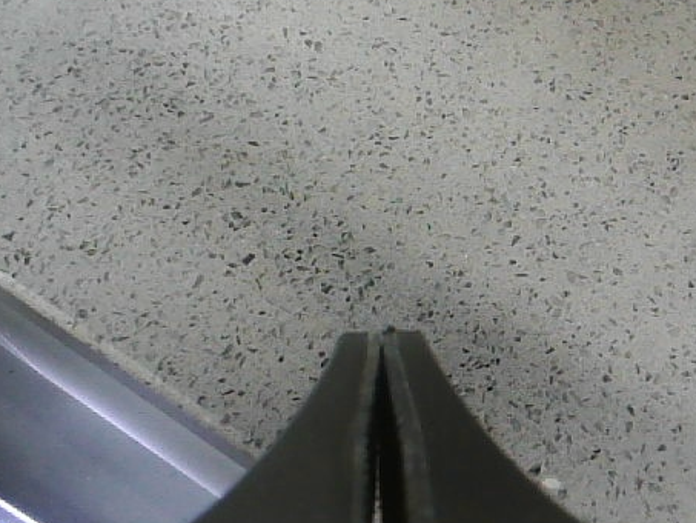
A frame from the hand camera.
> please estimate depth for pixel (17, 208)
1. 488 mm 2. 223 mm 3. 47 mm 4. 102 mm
2
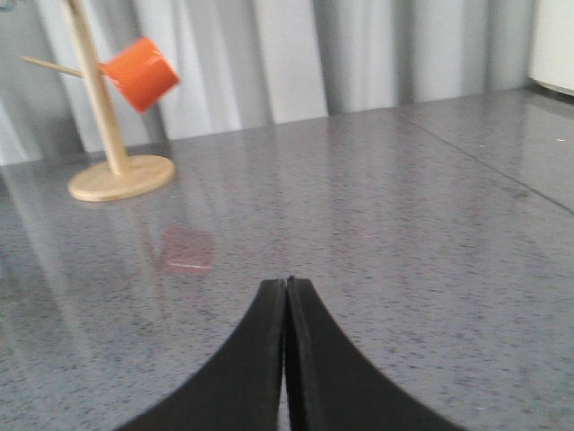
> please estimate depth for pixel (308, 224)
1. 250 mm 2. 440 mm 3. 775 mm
2
